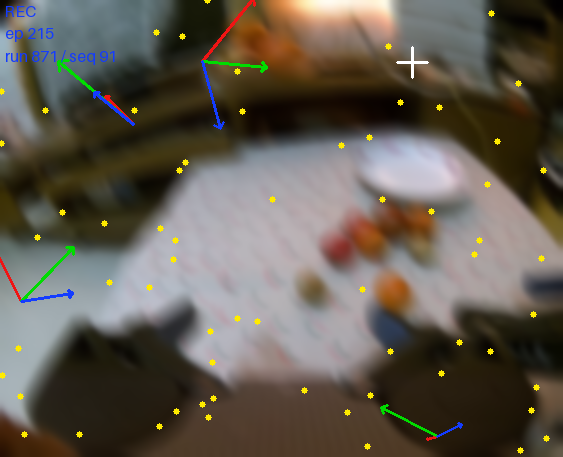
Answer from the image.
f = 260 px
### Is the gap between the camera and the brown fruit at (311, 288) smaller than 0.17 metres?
no

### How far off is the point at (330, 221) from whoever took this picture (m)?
roughly 0.318 metres

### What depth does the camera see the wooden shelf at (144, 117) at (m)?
roughly 0.428 metres

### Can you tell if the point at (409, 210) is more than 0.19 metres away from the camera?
yes

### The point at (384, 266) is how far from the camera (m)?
roughly 0.255 metres

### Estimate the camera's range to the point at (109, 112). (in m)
roughly 0.574 metres

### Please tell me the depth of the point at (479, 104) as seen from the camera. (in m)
roughly 0.418 metres

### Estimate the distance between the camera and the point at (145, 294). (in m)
roughly 0.255 metres

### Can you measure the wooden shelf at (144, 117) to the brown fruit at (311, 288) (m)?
roughly 0.467 metres

